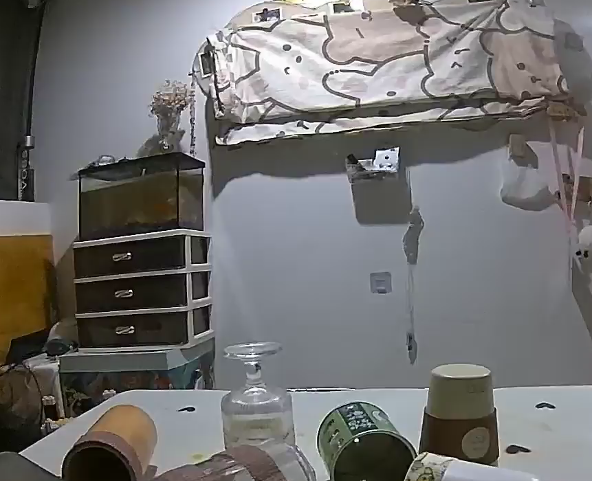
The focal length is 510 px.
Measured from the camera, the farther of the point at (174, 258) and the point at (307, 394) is the point at (174, 258).
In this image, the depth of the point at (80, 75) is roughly one hundred fifty-five centimetres.
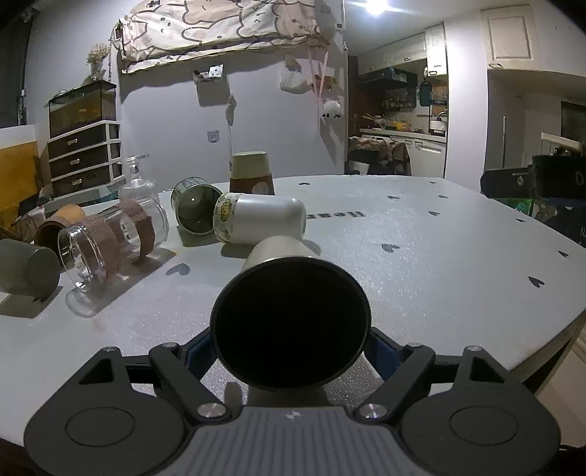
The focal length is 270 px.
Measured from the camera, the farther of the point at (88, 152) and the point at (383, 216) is the point at (88, 152).
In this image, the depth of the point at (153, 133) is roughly one hundred seven centimetres.
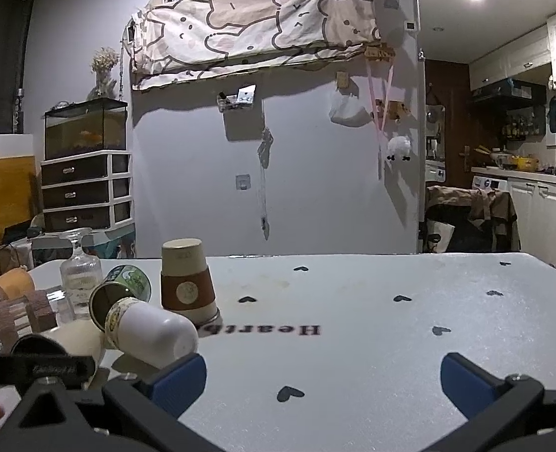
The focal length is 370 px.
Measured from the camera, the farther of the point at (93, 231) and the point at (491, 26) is the point at (491, 26).
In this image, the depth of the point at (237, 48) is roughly one hundred twenty-six centimetres.
